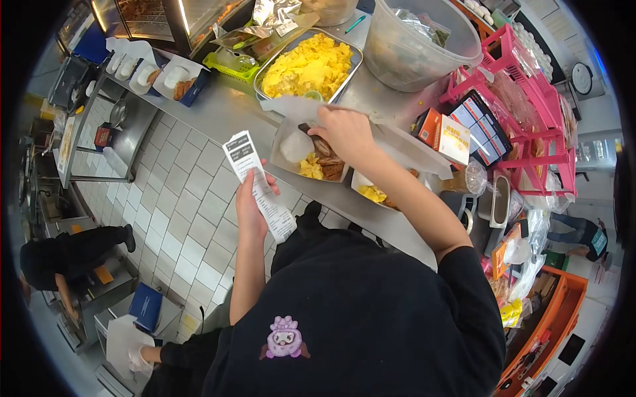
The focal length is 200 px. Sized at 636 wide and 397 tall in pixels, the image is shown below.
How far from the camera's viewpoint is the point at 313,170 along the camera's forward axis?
18.71 inches

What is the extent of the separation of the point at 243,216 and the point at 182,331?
1.722 meters

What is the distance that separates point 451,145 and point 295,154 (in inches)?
15.53

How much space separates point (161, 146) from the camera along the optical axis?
1156 millimetres

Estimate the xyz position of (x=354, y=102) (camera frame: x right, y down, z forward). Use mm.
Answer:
(98, -273, 527)

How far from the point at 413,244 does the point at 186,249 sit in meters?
1.477

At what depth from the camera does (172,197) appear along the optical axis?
120.6 centimetres

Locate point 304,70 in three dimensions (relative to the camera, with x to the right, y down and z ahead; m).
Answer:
(-0.039, -0.322, 0.439)

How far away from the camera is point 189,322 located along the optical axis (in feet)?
3.846

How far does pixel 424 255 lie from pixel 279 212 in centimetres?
44.0

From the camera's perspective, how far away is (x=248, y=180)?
33.8 cm

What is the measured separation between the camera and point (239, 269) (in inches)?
12.86

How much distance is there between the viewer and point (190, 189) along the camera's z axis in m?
1.243

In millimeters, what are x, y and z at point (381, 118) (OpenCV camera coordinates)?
(171, -223, 521)

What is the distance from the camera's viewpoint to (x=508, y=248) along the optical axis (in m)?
0.443

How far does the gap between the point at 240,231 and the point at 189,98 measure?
0.466m

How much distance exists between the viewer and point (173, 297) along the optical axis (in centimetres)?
118.9

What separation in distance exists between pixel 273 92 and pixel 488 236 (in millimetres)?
850
